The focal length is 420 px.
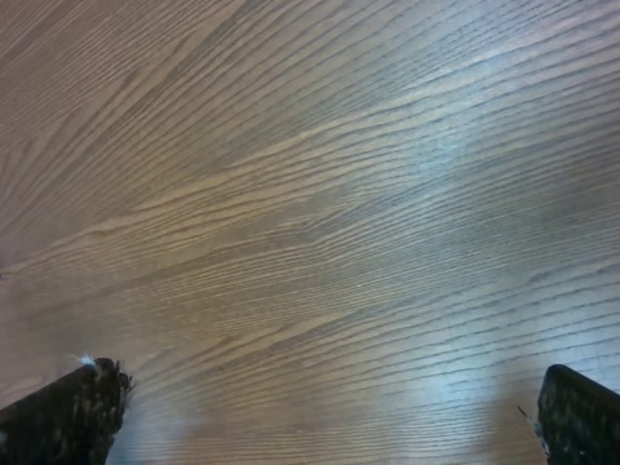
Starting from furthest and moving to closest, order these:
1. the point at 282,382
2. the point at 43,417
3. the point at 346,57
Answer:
1. the point at 282,382
2. the point at 346,57
3. the point at 43,417

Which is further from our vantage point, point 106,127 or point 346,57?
point 106,127

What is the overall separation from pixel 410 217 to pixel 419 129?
0.229ft

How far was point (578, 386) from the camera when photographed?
0.258 ft

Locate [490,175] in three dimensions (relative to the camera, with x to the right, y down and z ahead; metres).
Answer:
(0.133, -0.043, 0.301)

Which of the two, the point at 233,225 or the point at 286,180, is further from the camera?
the point at 233,225

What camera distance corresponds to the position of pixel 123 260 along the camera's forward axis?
0.493 meters

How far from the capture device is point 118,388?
0.093 meters

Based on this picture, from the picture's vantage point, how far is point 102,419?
0.282ft

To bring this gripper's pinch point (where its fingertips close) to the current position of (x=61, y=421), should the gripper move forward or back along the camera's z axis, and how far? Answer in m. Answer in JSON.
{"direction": "back", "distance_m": 0.019}

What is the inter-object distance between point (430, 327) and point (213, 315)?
0.230m

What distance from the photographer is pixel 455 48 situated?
0.950 ft

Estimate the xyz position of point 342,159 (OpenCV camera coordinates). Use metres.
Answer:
(0.028, -0.061, 0.348)

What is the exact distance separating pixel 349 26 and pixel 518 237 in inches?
8.07

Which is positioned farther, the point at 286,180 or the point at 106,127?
the point at 106,127

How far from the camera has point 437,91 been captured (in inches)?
11.90

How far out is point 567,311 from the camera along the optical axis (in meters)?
0.302

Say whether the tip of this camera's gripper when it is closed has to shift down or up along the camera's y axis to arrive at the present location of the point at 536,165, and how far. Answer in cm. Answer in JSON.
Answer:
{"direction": "up", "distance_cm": 8.2}

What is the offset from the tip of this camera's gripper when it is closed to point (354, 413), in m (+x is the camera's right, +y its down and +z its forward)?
(0.038, 0.145, 0.316)

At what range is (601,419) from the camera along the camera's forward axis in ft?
0.233

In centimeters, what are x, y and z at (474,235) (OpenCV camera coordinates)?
(12.8, 0.3, 31.7)

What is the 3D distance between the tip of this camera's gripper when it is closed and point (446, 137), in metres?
0.257

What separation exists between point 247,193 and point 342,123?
0.115 metres

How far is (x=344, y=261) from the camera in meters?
0.372

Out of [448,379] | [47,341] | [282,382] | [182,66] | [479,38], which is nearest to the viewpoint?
[479,38]

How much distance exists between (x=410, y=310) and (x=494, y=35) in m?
0.221

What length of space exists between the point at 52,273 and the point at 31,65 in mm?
249
